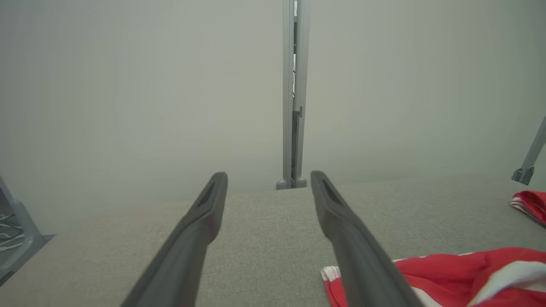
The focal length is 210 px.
**Question:** i need the depth for the point at (366, 41)
Options: 39 centimeters | 98 centimeters | 62 centimeters
**Answer:** 62 centimeters

**Question:** How far apart, point to point, are the point at (94, 222) and the point at (367, 129)?
Options: 80 centimeters | 173 centimeters
**Answer:** 80 centimeters

**Question:** Need depth of the point at (369, 127) from the camera.
Options: 74 centimeters | 38 centimeters | 20 centimeters
**Answer:** 74 centimeters

**Question:** Can you tell how far the point at (367, 129) is from the camera?
Options: 16 centimeters | 74 centimeters | 35 centimeters | 7 centimeters
**Answer:** 74 centimeters

**Question:** how far away is the point at (94, 222) from the camera in this shot
Options: 19 centimeters | 41 centimeters
**Answer:** 41 centimeters

**Question:** Tell which is farther away: the point at (465, 90) or the point at (236, 41).
Options: the point at (465, 90) | the point at (236, 41)
**Answer:** the point at (465, 90)

**Question:** Work out how far the point at (227, 146) is from the camera's viewpoint.
Options: 171 centimeters | 71 centimeters | 266 centimeters | 110 centimeters
**Answer:** 71 centimeters

